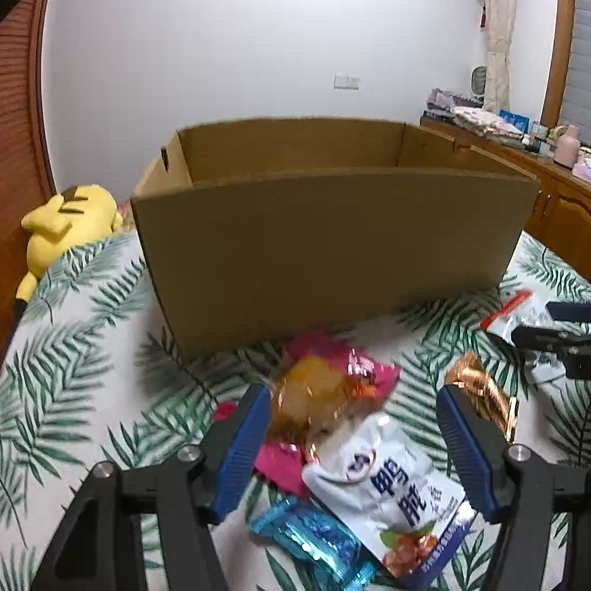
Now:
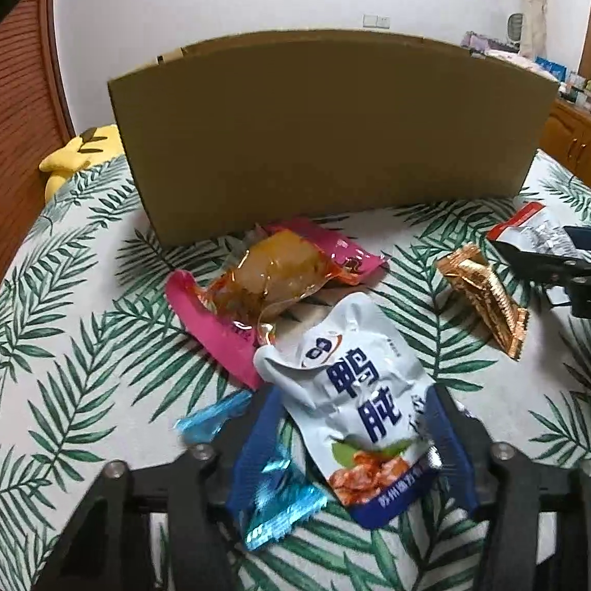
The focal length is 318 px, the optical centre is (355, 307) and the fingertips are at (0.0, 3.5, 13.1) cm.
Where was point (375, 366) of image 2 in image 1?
[404, 470]
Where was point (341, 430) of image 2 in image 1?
[386, 522]
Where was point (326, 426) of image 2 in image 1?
[371, 520]
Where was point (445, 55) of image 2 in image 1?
[439, 175]
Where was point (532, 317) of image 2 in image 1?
[522, 403]
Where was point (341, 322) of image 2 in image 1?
[368, 438]
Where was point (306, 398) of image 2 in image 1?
[354, 502]
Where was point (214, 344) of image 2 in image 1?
[263, 462]
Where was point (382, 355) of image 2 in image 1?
[405, 461]
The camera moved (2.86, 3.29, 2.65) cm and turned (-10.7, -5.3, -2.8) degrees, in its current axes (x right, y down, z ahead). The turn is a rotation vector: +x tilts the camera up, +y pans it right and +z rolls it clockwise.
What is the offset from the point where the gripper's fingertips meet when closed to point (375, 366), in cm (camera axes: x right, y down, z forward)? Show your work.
In image 1: (404, 470)
Lens distortion: too large to triangulate
Depth ≈ 12.5 cm
Right of the camera = (x - centre x) * depth / focal length = (375 - 355) * 12.5 / 318 = 0.8 cm
Down from the camera = (y - centre y) * depth / focal length = (366 - 307) * 12.5 / 318 = 2.3 cm
Offset = (right, down, depth) - fingertips = (0.8, 2.3, 12.5) - (0.0, 3.5, 13.1) = (0.8, -1.2, -0.6) cm
Between the fingers? maybe
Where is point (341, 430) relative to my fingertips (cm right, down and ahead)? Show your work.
In image 1: (386, 522)
Lens distortion: large, but it has little effect on this depth
With the camera's turn undone = (386, 522) rotated by (10.7, 5.3, 2.8) degrees = (403, 448)
Parallax in x = 403 - 341 = 62 px
Pixels from centre = 403 - 355 = 48 px
Depth = (focal length * move right - pixels from centre * move ahead) / parallax = (318 * 2.86 - 48 * 2.65) / 62 = (909.48 - 127.2) / 62 = 782.28 / 62 = 12.6 cm
Right of the camera ≈ -0.6 cm
Down from the camera ≈ 5.2 cm
Offset = (right, down, depth) - fingertips = (-0.6, 5.2, 12.6) - (0.0, 3.5, 13.1) = (-0.6, 1.7, -0.5) cm
Between the fingers? maybe
